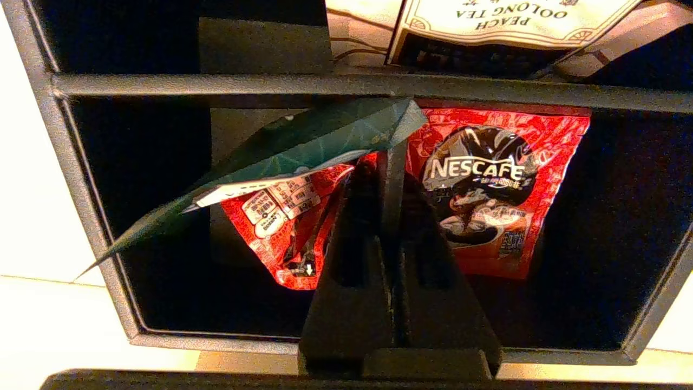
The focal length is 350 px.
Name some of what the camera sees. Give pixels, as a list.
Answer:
- red packet (486, 189)
- dark green wrapper (303, 145)
- pale packet (504, 21)

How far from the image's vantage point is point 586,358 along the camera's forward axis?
165 millimetres
